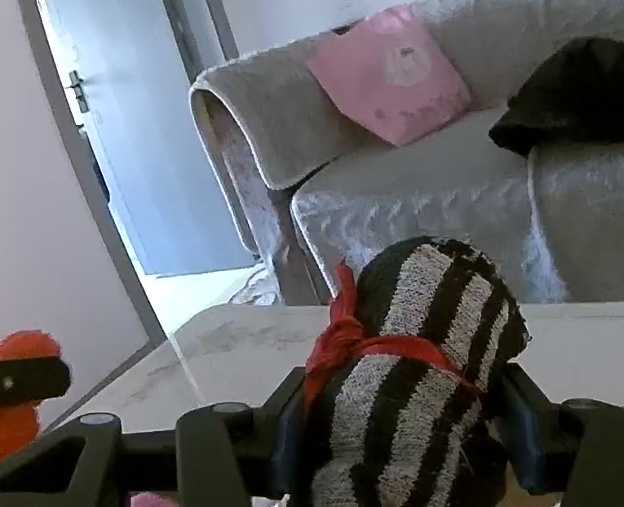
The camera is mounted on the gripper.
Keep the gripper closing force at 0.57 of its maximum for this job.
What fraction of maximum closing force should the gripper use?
The gripper should use 0.57 of its maximum closing force.
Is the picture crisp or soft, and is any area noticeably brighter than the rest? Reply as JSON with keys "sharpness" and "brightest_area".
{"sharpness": "somewhat soft and grainy", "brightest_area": "the floor by the doorway"}
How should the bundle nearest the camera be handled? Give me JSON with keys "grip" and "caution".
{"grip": "gentle but secure, around the soft body", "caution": "avoid pulling on the tie so it does not come loose"}
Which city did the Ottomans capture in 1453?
Constantinople
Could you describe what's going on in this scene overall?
A dark gripper is at the bottom of the view, with a striped fabric bundle tied with a red strip between its jaws. Behind it are a pale table-like surface and a covered grey sofa with a pink item and a dark item on it. A light blue door stands open on the left.
How far into the scene is the door at (115, 33), counting from the camera?
2.28m.
